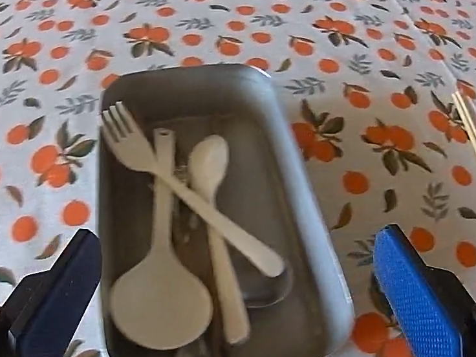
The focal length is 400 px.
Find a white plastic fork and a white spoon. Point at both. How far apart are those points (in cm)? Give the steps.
White plastic fork: at (123, 134), depth ≈ 25.2 cm
White spoon: at (159, 303), depth ≈ 19.7 cm
Difference across the image ≈ 9.6 cm
Depth difference = 25.2 - 19.7 = 5.5 cm
Total distance = sqrt(difference across the image^2 + depth difference^2) = sqrt(9.6^2 + 5.5^2) = 11.1 cm
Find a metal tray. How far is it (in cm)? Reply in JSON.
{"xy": [266, 193], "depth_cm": 28.0}
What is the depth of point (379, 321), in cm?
22.0
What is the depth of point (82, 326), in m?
0.21
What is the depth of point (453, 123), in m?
0.34
